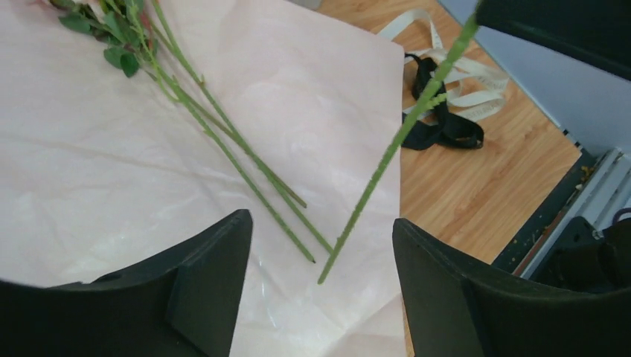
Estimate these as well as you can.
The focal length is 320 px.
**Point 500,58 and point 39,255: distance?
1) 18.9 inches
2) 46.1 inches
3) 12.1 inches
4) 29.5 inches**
4) 29.5 inches

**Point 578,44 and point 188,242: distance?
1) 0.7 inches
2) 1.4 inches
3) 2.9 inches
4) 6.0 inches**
4) 6.0 inches

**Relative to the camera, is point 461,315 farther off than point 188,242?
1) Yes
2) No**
2) No

